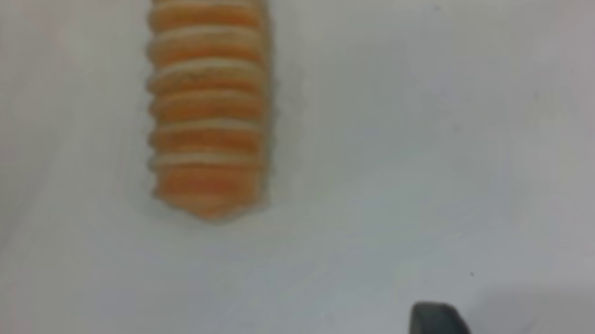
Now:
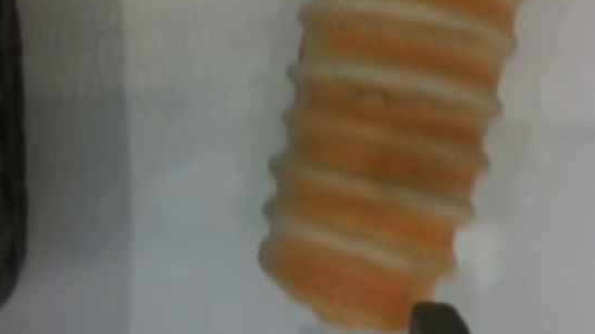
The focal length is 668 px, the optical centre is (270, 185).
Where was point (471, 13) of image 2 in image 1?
[229, 23]
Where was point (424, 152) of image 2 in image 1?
[219, 98]
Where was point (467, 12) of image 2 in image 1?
[226, 23]
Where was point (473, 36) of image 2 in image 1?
[232, 34]
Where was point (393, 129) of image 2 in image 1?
[199, 90]
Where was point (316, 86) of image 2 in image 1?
[158, 84]
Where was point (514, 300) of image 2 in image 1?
[316, 182]
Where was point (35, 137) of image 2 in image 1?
[19, 179]
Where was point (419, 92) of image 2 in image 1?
[208, 68]
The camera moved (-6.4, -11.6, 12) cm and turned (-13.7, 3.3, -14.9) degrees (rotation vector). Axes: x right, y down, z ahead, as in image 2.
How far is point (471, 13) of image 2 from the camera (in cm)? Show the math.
In image 1: (229, 23)
Lens distortion: small
Corrected for the turn = (229, 23) rotated by (13.7, -3.3, 14.9) degrees = (254, -171)
Parallax in x = 254 - 471 = -217 px
Pixels from centre = 254 - 270 = -16 px
Depth = (focal length * move right - pixels from centre * move ahead) / parallax = (668 * (-6.4) - (-16) * 12) / (-217) = (-4275.2 - (-192)) / (-217) = -4083.2 / (-217) = 18.8 cm
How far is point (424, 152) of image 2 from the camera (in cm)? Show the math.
In image 1: (219, 98)
Lens distortion: small
Corrected for the turn = (219, 98) rotated by (13.7, -3.3, 14.9) degrees = (223, -89)
Parallax in y = -89 - 152 = -241 px
Pixels from centre = -89 - 185 = -274 px
Depth = (focal length * move down - pixels from centre * move ahead) / parallax = (668 * (-11.6) - (-274) * 12) / (-241) = (-7748.8 - (-3288)) / (-241) = -4460.8 / (-241) = 18.5 cm
